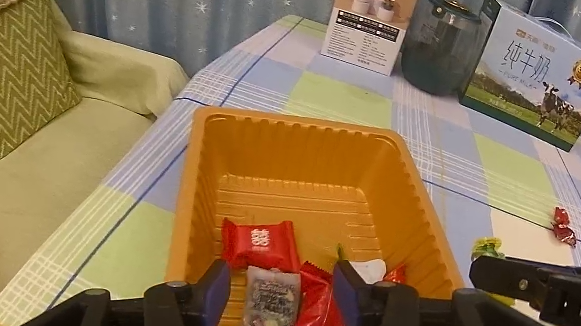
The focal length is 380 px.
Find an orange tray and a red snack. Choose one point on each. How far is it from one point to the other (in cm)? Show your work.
Orange tray: pixel (347, 184), depth ≈ 40.3 cm
Red snack: pixel (261, 245), depth ≈ 29.6 cm
Difference across the image ≈ 9.9 cm
Depth difference = 40.3 − 29.6 = 10.7 cm
Total distance = √(difference across the image² + depth difference²) = √(9.9² + 10.7²) = 14.6 cm
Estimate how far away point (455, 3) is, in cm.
54.8
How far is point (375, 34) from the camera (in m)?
0.602
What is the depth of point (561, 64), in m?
0.513
